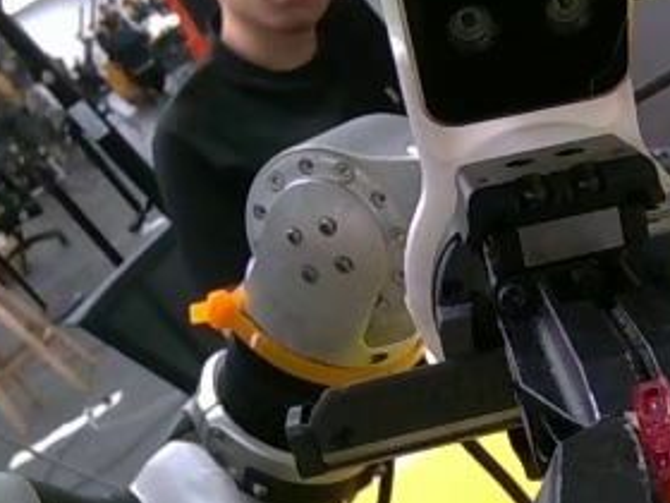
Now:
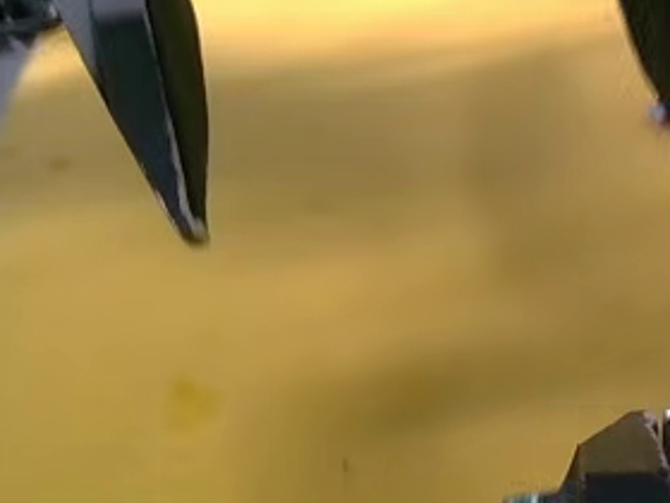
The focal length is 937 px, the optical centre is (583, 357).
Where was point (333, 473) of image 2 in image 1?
out of view
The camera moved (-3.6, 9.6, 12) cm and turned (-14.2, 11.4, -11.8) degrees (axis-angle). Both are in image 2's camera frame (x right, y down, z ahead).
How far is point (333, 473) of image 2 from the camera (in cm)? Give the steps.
Same point in image 1: out of view, so can't triangulate
Depth ≈ 19.0 cm
